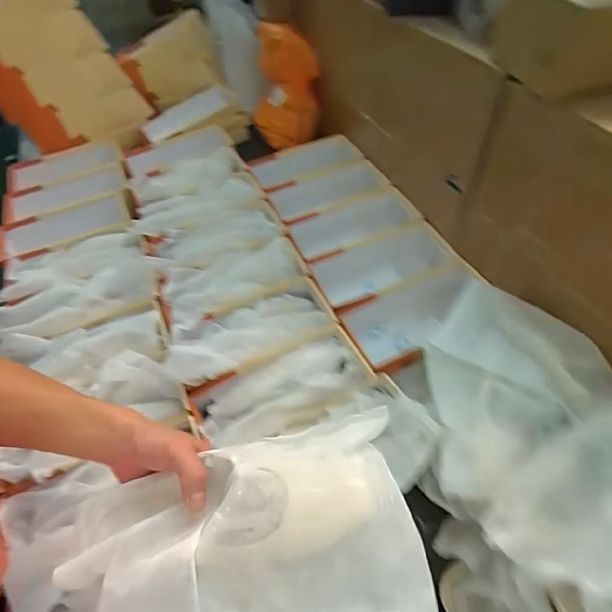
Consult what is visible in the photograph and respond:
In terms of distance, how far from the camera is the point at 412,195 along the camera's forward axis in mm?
1179

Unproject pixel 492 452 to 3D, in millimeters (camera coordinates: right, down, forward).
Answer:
(217, 171, 446)

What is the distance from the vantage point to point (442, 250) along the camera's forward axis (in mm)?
751

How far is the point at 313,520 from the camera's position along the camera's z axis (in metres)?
0.323

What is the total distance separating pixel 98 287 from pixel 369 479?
0.647 metres

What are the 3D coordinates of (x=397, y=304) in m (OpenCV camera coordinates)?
(0.186, -0.002, 0.779)

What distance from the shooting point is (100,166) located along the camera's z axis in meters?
1.028

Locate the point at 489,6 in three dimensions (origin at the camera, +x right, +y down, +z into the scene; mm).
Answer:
(260, -423, 542)

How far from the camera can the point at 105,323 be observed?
697mm

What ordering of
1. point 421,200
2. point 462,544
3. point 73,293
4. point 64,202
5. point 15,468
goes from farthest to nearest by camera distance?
point 421,200 → point 64,202 → point 73,293 → point 15,468 → point 462,544

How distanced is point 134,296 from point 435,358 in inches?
21.95

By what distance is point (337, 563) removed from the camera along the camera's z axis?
301mm

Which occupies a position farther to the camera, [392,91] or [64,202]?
[64,202]

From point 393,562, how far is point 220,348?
0.411 metres

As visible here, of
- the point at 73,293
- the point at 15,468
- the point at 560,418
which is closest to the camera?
the point at 560,418

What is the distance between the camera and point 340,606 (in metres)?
0.286

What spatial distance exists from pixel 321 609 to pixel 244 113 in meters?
1.228

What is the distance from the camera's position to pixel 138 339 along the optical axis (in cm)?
67.3

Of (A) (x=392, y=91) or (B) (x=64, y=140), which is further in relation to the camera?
(B) (x=64, y=140)

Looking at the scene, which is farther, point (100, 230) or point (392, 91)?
point (100, 230)

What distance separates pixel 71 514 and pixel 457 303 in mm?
650

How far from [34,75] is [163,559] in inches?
50.16

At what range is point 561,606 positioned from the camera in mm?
367
